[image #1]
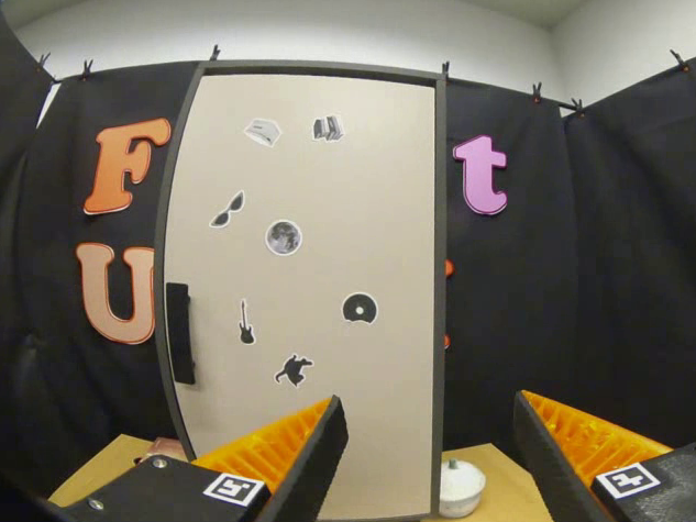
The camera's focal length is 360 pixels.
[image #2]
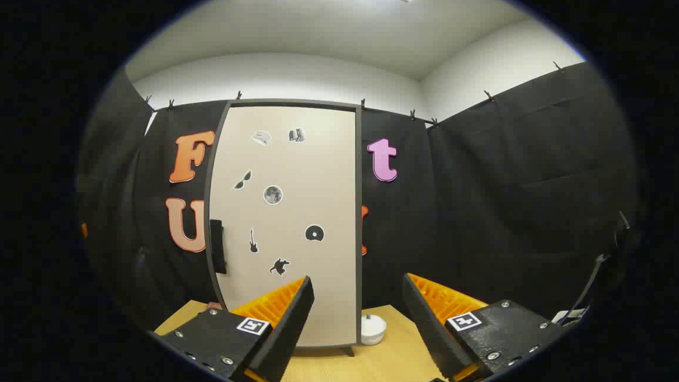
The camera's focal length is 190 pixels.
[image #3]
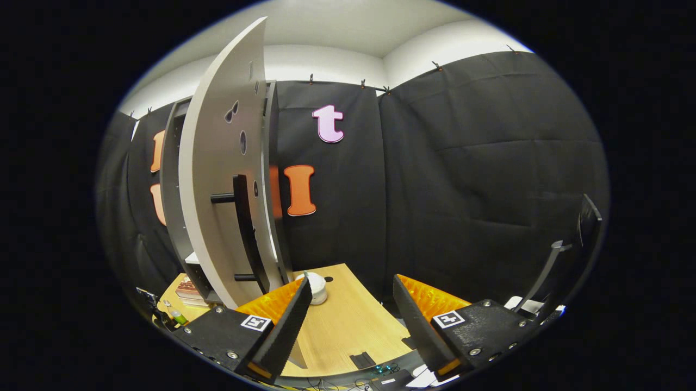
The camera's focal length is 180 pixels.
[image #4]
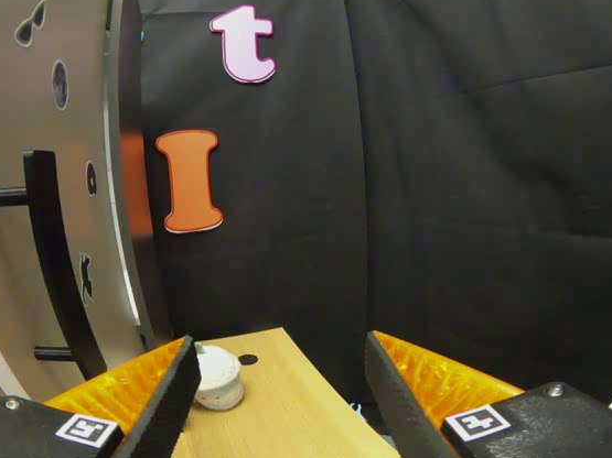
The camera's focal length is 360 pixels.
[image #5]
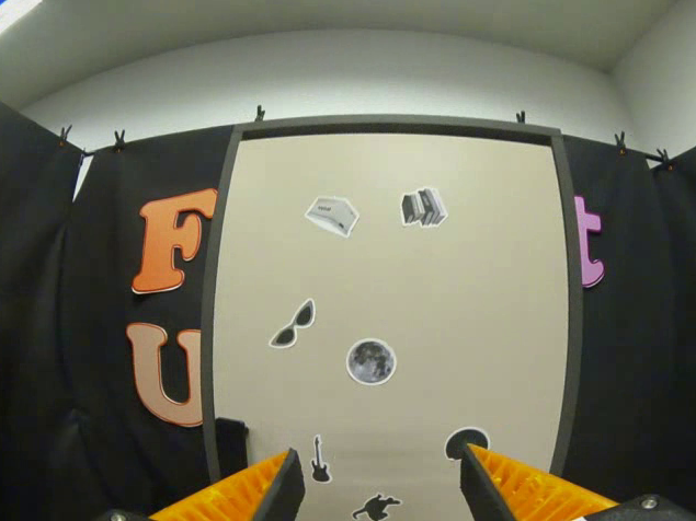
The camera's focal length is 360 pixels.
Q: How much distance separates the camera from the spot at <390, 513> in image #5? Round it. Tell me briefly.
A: Close to 28 centimeters.
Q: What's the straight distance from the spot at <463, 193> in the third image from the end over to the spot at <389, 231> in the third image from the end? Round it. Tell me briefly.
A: roughly 62 centimeters
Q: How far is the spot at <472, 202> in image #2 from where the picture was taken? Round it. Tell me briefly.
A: Around 86 centimeters.
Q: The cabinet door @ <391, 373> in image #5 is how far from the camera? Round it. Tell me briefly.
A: 32 centimeters or so.
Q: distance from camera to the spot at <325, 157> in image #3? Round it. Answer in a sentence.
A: I'd say 102 centimeters.
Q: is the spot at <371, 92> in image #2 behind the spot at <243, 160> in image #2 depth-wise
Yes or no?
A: yes
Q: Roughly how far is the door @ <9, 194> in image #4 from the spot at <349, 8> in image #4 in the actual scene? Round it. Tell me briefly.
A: roughly 131 centimeters
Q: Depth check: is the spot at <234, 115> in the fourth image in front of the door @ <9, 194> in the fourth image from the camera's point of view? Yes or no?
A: no
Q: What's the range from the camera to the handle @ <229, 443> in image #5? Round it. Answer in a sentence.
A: That's 30 centimeters.
